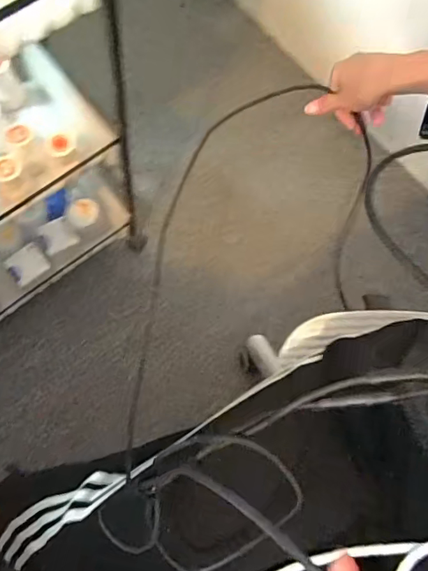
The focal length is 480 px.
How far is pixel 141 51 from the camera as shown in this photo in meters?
1.153

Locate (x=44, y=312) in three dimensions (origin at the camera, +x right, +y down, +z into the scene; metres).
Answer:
(-0.339, 0.054, 0.929)

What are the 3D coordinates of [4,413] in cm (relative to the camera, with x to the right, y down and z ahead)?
(-40.3, 24.7, 88.7)

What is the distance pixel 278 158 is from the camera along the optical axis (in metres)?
1.085

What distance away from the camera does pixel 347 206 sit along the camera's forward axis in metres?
1.069

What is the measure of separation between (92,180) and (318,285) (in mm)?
492

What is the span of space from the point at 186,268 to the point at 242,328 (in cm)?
17.0

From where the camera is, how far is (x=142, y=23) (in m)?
1.172

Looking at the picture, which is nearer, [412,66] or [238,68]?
[412,66]

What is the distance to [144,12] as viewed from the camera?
1187mm

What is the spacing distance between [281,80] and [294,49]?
0.073 m

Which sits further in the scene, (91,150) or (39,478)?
(39,478)

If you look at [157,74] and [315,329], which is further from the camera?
[157,74]

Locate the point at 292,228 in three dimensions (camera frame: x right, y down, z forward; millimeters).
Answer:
(166, -124, 1085)

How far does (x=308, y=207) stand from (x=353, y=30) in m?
0.375

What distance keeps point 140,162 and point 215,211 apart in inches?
8.13

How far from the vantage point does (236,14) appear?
3.925ft

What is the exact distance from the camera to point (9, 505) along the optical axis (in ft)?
2.536

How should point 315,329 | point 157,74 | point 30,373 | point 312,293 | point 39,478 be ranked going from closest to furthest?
point 315,329 → point 39,478 → point 30,373 → point 312,293 → point 157,74

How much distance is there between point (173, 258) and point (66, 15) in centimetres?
60.7

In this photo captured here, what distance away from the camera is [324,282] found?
1.009 m

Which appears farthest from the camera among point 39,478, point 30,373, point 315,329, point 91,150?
point 30,373

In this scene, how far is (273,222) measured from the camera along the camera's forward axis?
1087 mm
